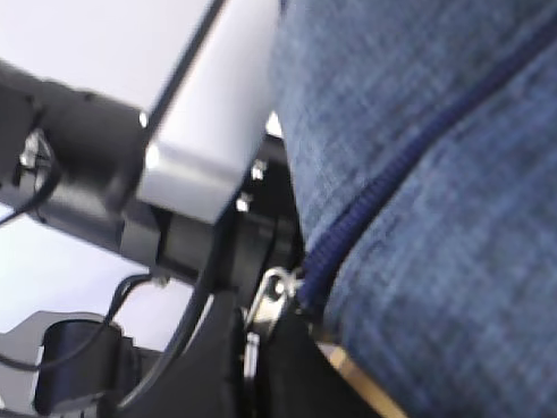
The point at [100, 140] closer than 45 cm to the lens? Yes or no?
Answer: Yes
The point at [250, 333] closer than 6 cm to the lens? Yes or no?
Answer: No
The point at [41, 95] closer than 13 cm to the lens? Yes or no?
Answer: No
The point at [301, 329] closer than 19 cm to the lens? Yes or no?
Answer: Yes
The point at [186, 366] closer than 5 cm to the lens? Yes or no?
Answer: No
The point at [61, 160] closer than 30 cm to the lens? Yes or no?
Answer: Yes
